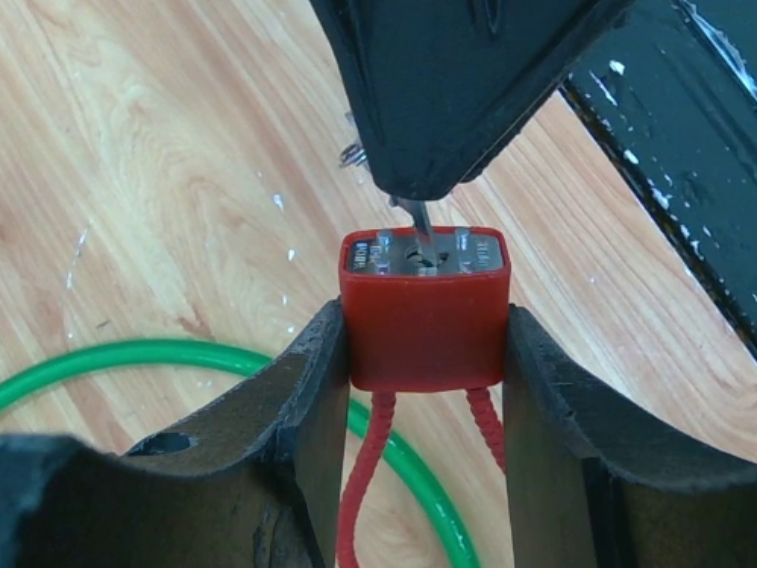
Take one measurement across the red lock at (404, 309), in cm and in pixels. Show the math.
Real size ≈ 3.2 cm
Opposite edges: (343, 309), (508, 309)
Size in pixels = 508 − 343 = 165 px
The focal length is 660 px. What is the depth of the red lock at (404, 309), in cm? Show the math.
Distance = focal length × real size ÷ size in pixels = 660 × 3.2 ÷ 165 = 12.8 cm
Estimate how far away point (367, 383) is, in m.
0.136
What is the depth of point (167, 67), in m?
0.320
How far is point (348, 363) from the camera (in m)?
0.129
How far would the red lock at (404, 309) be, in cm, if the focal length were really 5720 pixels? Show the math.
Distance = focal length × real size ÷ size in pixels = 5720 × 3.2 ÷ 165 = 110.9 cm
